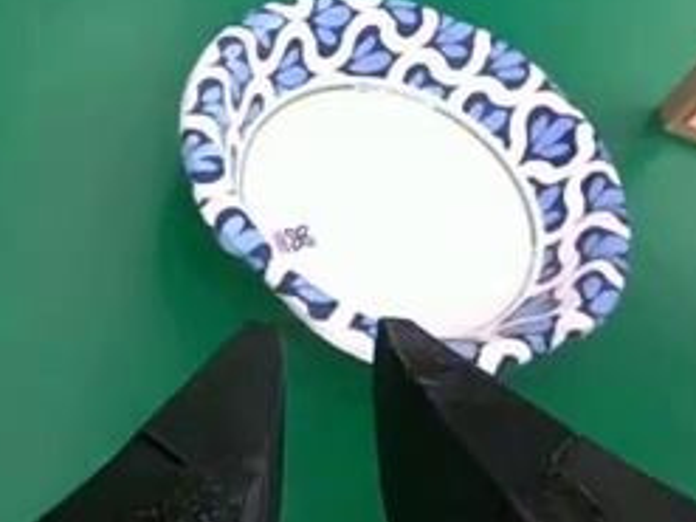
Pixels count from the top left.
The spot at pixel column 548, row 38 is it farther from camera than the spot at pixel column 286, row 139? Answer: yes
Distance of the spot at pixel column 136, row 227 from the lens (inches)? Answer: about 14in
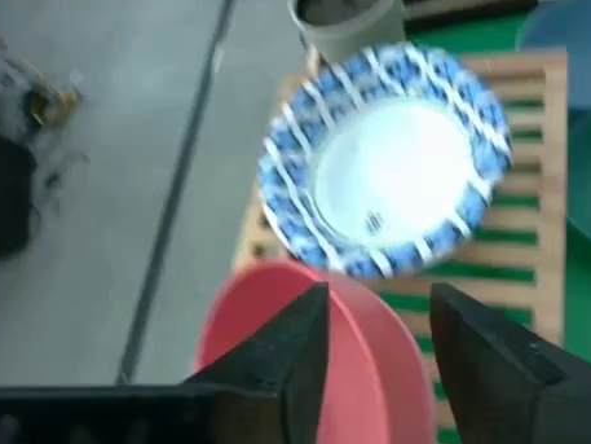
The spot at pixel column 511, row 126 is it farther from camera than the spot at pixel column 458, row 20? Answer: no
Distance of the spot at pixel column 458, row 321 from the lens (inches)? Answer: about 3in
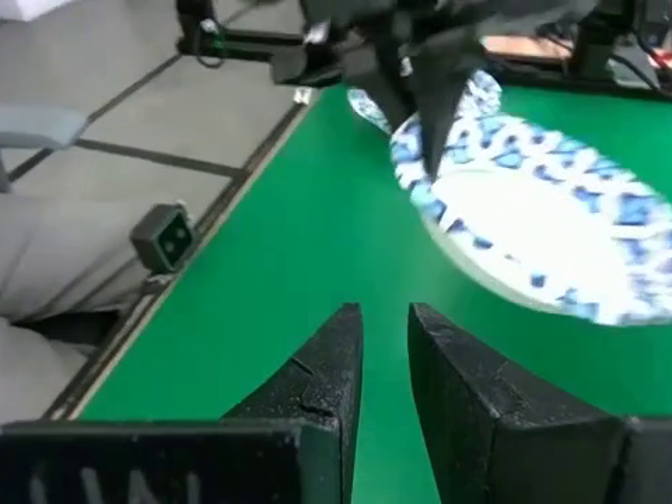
The spot at pixel column 549, row 118 is it farther from camera than the spot at pixel column 192, row 147? Answer: no
Distance of the spot at pixel column 210, row 349 from the lens (inches)? Answer: about 14in
